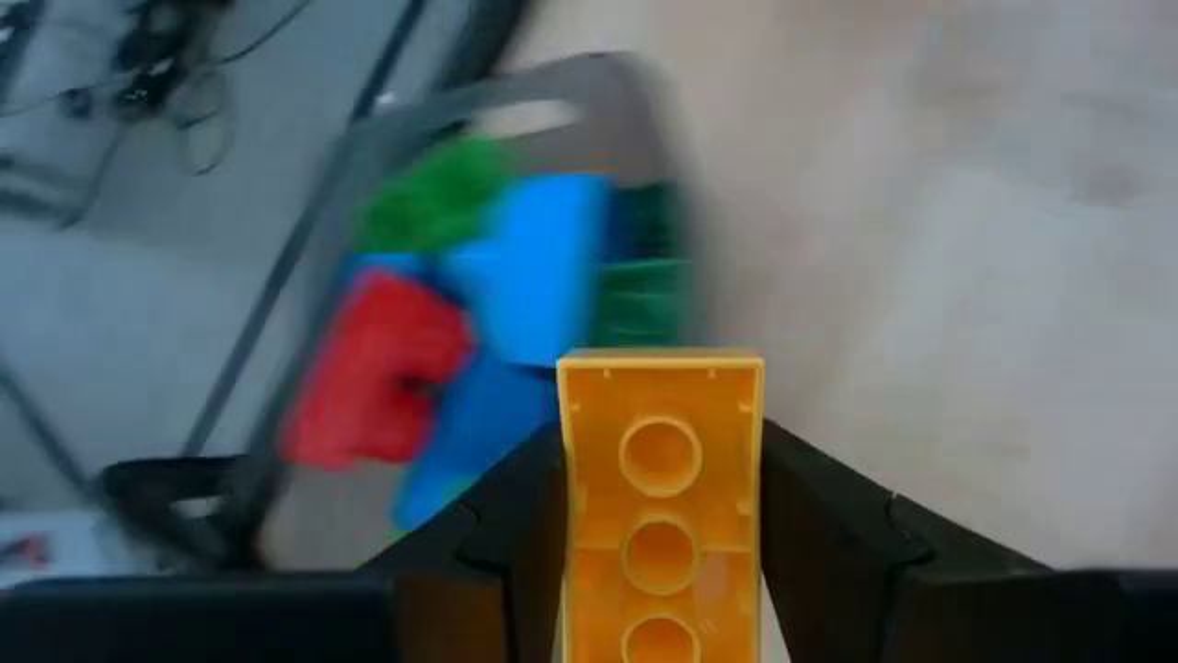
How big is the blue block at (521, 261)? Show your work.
Actual size ≈ 6.0 cm
Edges: (504, 359), (537, 178)
Size in the image = √((537 - 504)² + (359 - 178)²) = 184 px
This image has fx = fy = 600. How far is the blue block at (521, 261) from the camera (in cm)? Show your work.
Depth = focal length × actual size / size in the image = 600 × 6.0 / 184 = 19.6 cm
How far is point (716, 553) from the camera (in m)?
0.092
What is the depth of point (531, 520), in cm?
7.0
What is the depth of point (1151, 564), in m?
0.173
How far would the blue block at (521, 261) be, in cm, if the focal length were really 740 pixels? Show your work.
Depth = focal length × actual size / size in the image = 740 × 6.0 / 184 = 24.1 cm
